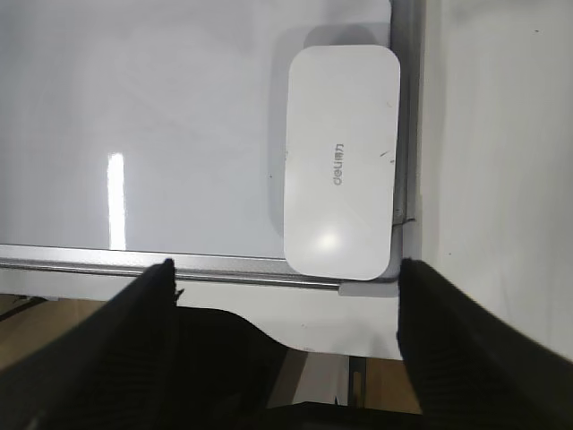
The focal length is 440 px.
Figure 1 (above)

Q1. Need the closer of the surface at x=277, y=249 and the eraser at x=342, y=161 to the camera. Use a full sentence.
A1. Of the surface at x=277, y=249 and the eraser at x=342, y=161, the camera is closer to the eraser at x=342, y=161.

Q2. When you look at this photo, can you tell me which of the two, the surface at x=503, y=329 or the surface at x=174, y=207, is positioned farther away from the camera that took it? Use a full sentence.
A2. Of the two, the surface at x=503, y=329 and the surface at x=174, y=207, the farther is the surface at x=174, y=207.

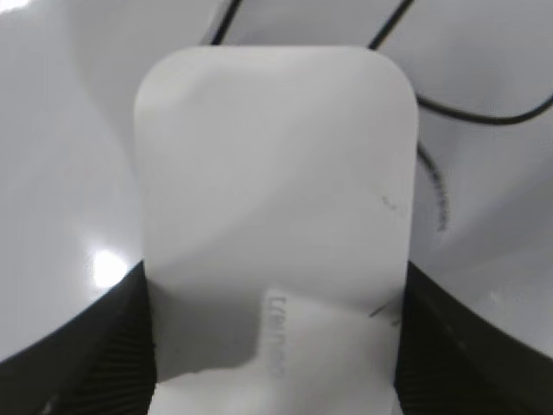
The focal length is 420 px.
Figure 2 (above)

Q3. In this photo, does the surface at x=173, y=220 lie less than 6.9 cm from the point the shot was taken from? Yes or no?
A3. No.

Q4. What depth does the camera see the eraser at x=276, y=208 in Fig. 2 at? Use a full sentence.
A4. The camera is separated from the eraser at x=276, y=208 in Fig. 2 by 9.6 cm.

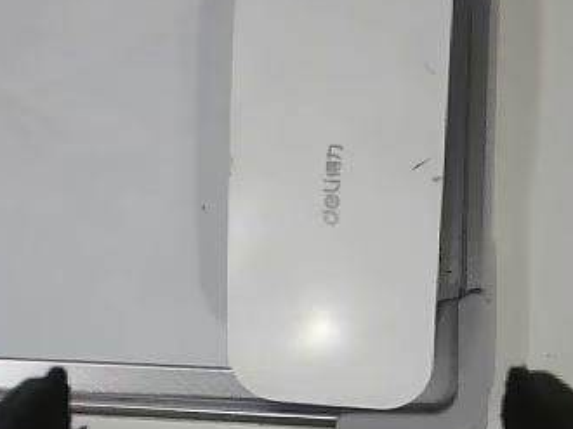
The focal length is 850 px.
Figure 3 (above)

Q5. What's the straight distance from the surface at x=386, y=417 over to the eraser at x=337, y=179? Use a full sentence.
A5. The real-world distance between the surface at x=386, y=417 and the eraser at x=337, y=179 is approximately 8.6 cm.

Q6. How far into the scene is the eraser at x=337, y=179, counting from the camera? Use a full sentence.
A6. Looking through the camera, the eraser at x=337, y=179 is about 24.9 cm away.

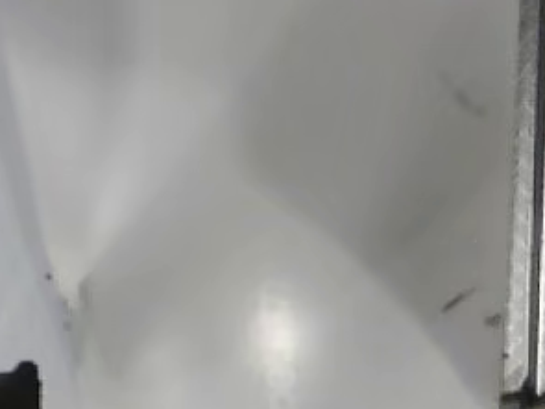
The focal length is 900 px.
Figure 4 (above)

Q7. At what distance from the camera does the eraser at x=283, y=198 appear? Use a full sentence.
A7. The eraser at x=283, y=198 sits 12.5 cm from the camera.

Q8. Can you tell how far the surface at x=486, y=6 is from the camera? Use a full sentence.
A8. The camera is separated from the surface at x=486, y=6 by 11.3 cm.

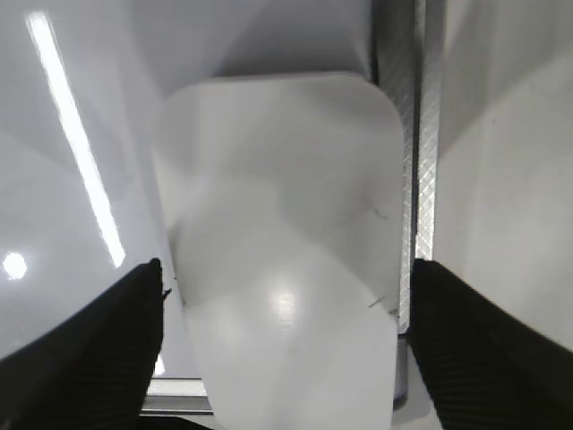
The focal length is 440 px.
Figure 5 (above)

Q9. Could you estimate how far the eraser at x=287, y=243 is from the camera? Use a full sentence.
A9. Measured from the camera, the eraser at x=287, y=243 is 12.0 cm away.

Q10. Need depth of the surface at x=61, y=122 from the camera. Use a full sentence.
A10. The surface at x=61, y=122 lies at roughly 15.5 cm from the camera.

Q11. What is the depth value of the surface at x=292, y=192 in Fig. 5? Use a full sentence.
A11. The distance from the camera to the surface at x=292, y=192 in Fig. 5 is 11.5 cm.

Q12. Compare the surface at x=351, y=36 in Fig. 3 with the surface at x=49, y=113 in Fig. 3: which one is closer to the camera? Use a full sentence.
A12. When the surface at x=351, y=36 in Fig. 3 and the surface at x=49, y=113 in Fig. 3 are compared by distance to the camera, the closer is the surface at x=351, y=36 in Fig. 3.

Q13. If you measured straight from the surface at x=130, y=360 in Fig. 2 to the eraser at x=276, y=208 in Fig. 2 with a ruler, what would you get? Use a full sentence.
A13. Measured point to point, the surface at x=130, y=360 in Fig. 2 and the eraser at x=276, y=208 in Fig. 2 are 4.4 cm apart.

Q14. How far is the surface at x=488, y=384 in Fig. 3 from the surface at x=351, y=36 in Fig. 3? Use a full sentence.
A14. The actual distance between the surface at x=488, y=384 in Fig. 3 and the surface at x=351, y=36 in Fig. 3 is close to 12.1 cm.

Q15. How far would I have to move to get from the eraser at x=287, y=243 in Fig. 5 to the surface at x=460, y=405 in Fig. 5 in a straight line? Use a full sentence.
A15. The eraser at x=287, y=243 in Fig. 5 and the surface at x=460, y=405 in Fig. 5 are 5.5 cm apart.

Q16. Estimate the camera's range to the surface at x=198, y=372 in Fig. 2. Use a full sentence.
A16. The surface at x=198, y=372 in Fig. 2 lies at roughly 10.4 cm from the camera.

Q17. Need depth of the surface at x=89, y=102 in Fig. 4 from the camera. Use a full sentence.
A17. The surface at x=89, y=102 in Fig. 4 has a depth from the camera of 12.3 cm.

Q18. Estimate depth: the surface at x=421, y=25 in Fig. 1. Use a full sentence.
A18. From the look of it, the surface at x=421, y=25 in Fig. 1 is 26.9 cm from the camera.

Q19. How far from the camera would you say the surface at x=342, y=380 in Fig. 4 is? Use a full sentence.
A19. From where the picture was taken, the surface at x=342, y=380 in Fig. 4 is about 13.7 cm away.

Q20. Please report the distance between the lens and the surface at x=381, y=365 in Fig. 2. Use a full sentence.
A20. The distance between the lens and the surface at x=381, y=365 in Fig. 2 is 10.3 cm.

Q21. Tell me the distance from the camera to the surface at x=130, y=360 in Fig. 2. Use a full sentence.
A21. From where the picture was taken, the surface at x=130, y=360 in Fig. 2 is about 8.9 cm away.

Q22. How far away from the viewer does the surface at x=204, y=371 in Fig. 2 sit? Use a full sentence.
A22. The photo places the surface at x=204, y=371 in Fig. 2 at a depth of 10.4 cm.

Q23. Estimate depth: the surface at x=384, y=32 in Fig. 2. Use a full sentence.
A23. The surface at x=384, y=32 in Fig. 2 has a depth from the camera of 11.7 cm.

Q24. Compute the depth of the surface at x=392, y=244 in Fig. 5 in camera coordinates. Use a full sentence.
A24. The camera's distance to the surface at x=392, y=244 in Fig. 5 comes out to 11.6 cm.

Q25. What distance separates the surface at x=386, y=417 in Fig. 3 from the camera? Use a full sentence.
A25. The depth of the surface at x=386, y=417 in Fig. 3 is 28.1 cm.

